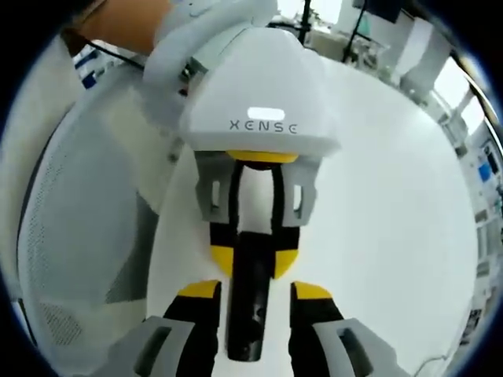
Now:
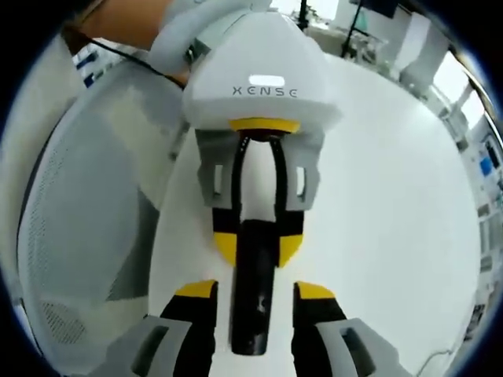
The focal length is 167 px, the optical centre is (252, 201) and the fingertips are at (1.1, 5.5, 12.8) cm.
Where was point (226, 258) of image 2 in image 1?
[223, 268]
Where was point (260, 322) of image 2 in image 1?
[255, 330]
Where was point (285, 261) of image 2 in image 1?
[281, 273]
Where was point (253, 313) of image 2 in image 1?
[248, 322]
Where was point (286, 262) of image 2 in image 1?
[281, 274]
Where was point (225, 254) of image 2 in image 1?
[223, 265]
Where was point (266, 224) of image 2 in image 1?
[262, 236]
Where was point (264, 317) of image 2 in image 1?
[259, 326]
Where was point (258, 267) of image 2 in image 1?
[254, 279]
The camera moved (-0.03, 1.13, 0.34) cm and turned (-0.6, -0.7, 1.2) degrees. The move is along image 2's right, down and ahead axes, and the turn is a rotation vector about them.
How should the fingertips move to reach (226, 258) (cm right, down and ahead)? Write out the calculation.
Match in image 1: (223, 268)
Lens distortion: small
Without the rotation = (223, 268) rotated by (0.6, 0.7, -1.2) degrees = (227, 266)
Shift in y = 266 − 258 = 8 px, too small to triangulate
Depth ≈ 15.1 cm
Right of the camera ≈ -2.5 cm
Down from the camera ≈ 5.4 cm
From the fingertips = (right, down, depth) − fingertips = (-2.5, 5.4, 15.1) − (1.1, 5.5, 12.8) = (-3.6, -0.1, 2.3) cm
Between the fingers? no
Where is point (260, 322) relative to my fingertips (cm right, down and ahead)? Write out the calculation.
Match in image 1: (255, 330)
Lens distortion: too large to triangulate
Depth ≈ 13.0 cm
Right of the camera ≈ 0.7 cm
Down from the camera ≈ 11.7 cm
From the fingertips = (right, down, depth) − fingertips = (0.7, 11.7, 13.0) − (1.1, 5.5, 12.8) = (-0.4, 6.2, 0.2) cm
Between the fingers? no
